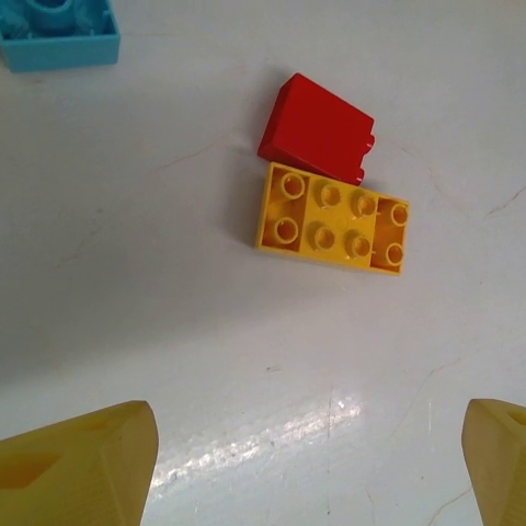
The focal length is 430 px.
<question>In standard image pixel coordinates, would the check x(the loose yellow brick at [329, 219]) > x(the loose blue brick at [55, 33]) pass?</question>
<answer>yes</answer>
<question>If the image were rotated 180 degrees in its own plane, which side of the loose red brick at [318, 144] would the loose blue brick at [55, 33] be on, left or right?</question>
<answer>right</answer>
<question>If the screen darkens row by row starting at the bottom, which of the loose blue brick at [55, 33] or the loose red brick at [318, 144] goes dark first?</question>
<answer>the loose red brick</answer>
